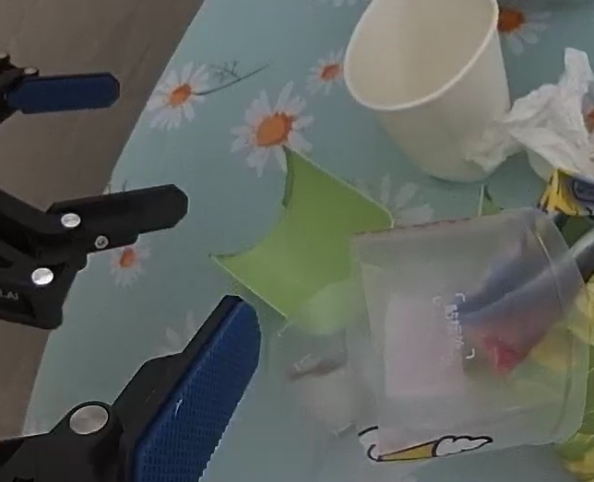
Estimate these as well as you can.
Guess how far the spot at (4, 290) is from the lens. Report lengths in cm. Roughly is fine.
16 cm
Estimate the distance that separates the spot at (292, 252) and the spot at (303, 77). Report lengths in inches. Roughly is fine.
5 in
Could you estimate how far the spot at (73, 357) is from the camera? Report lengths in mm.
373 mm
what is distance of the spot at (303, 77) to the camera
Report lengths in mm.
366 mm
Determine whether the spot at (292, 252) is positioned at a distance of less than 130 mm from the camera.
No
